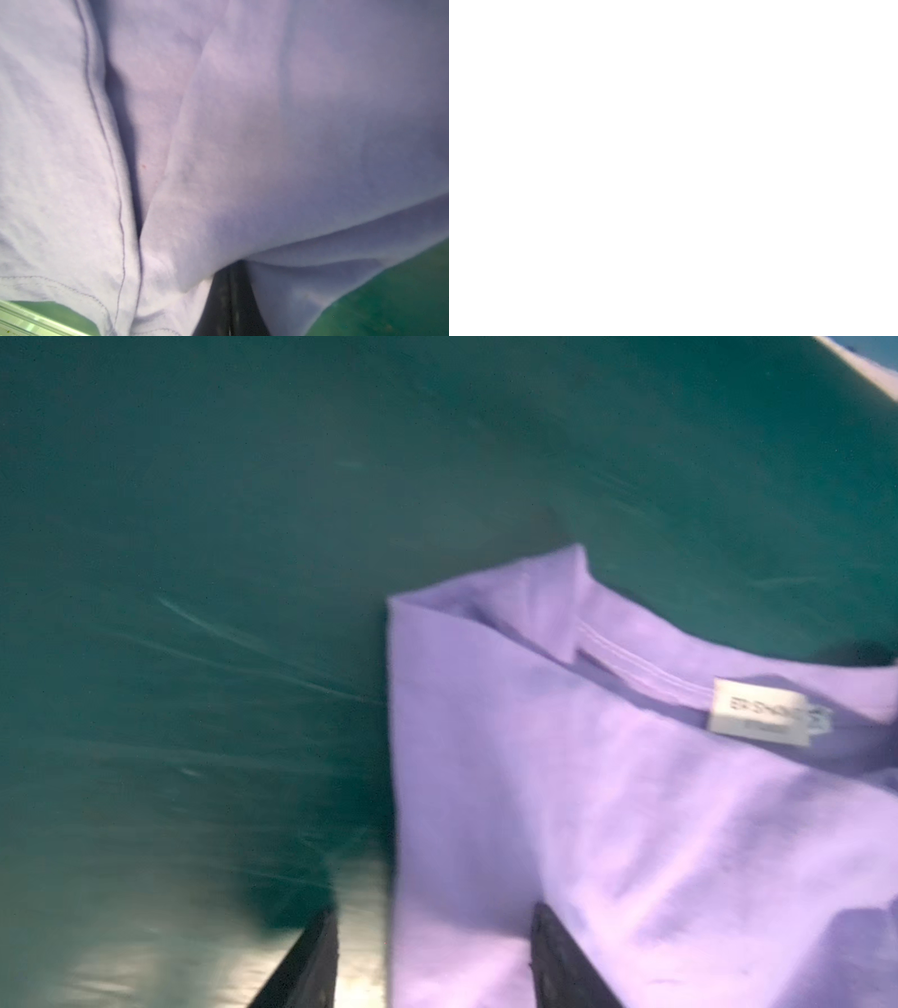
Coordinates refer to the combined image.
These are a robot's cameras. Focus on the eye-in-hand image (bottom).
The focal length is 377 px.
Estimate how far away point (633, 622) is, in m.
0.11
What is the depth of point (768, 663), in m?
0.12
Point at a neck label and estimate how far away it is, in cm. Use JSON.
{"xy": [759, 714], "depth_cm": 12.1}
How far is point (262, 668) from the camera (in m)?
0.09
